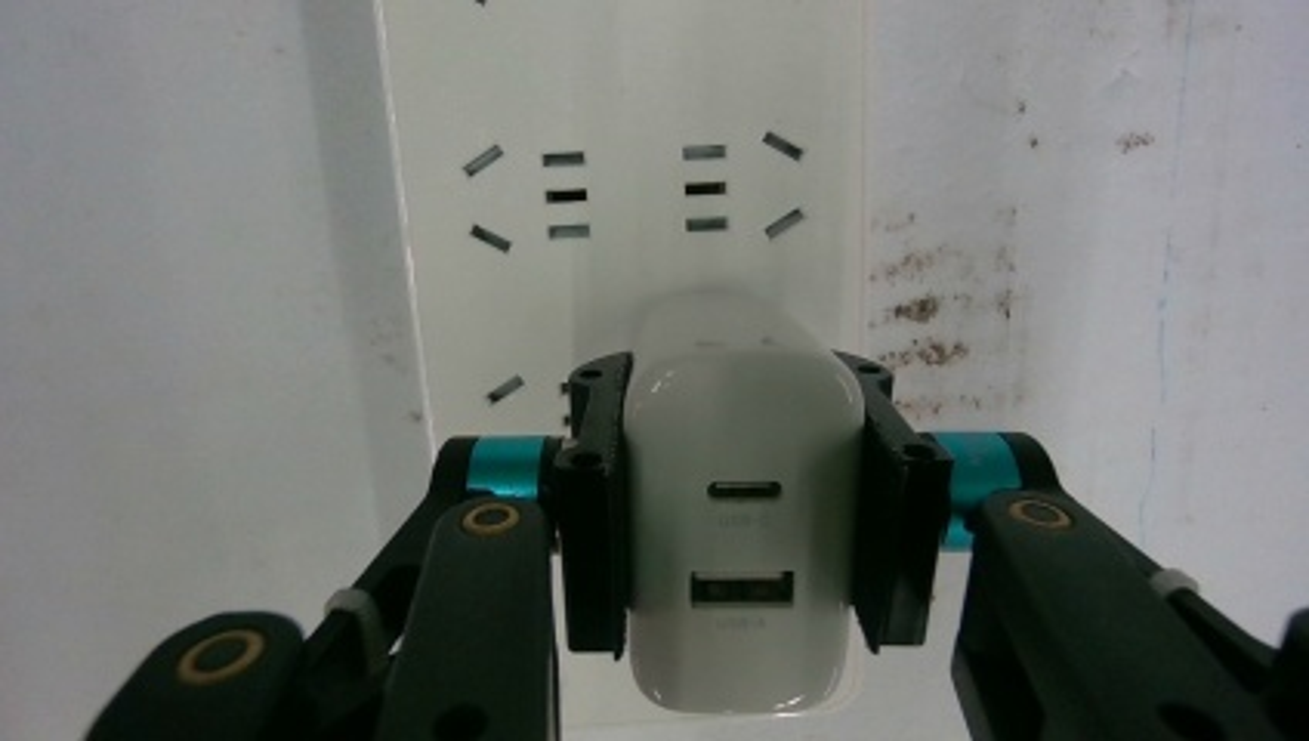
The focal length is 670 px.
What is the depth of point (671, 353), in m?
0.081
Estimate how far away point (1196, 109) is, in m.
0.150
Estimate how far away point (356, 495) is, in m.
0.161
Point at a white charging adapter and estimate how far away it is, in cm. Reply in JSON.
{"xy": [742, 409], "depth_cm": 8.0}
